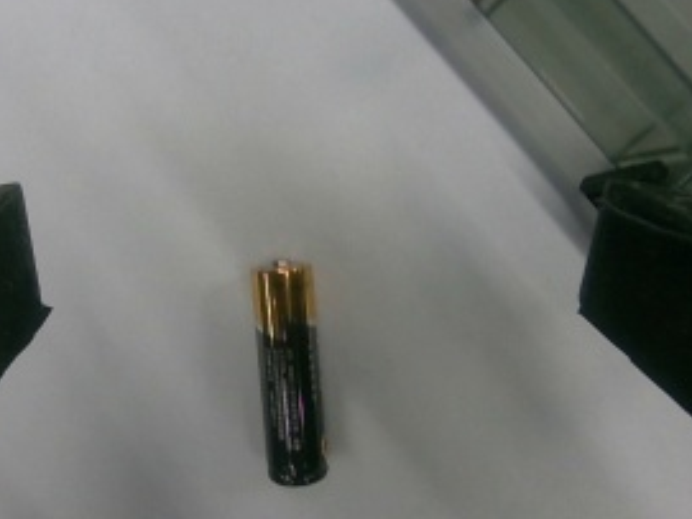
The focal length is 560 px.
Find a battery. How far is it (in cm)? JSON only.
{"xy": [284, 308], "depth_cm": 12.3}
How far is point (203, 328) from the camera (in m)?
0.14
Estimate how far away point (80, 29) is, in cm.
13.6
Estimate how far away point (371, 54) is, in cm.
13.2
